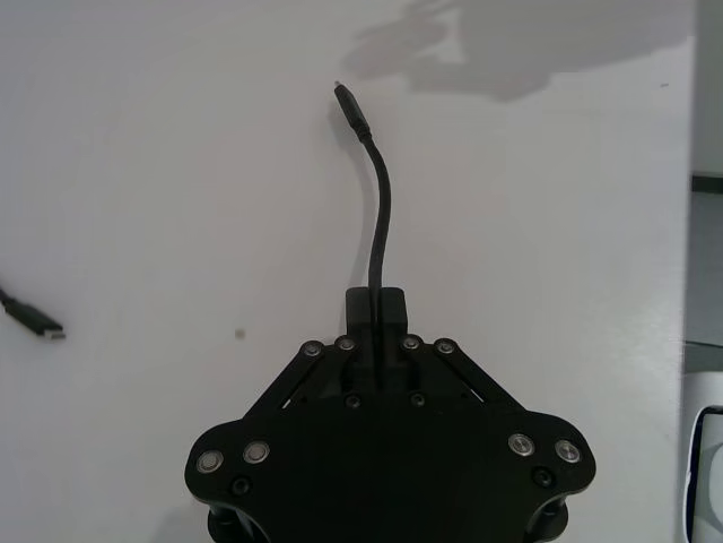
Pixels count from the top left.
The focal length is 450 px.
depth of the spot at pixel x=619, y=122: 23.9 cm
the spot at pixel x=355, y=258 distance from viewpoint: 21.1 cm
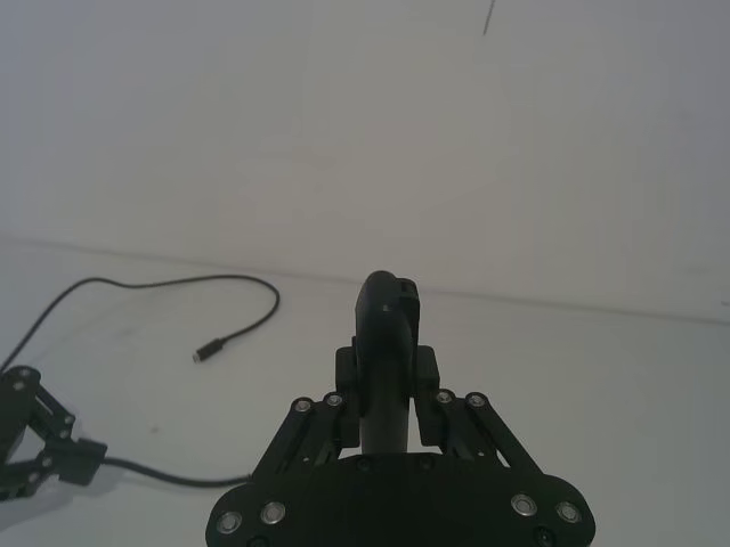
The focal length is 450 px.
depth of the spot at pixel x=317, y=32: 42.9 cm
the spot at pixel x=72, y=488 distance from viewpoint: 27.9 cm
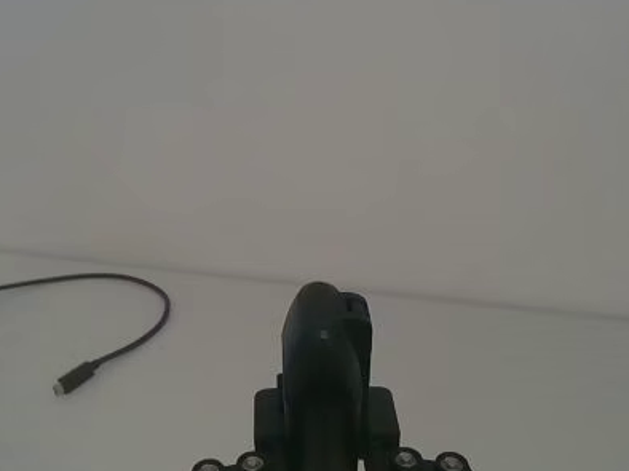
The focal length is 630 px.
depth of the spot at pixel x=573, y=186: 48.5 cm
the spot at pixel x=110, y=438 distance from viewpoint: 34.2 cm
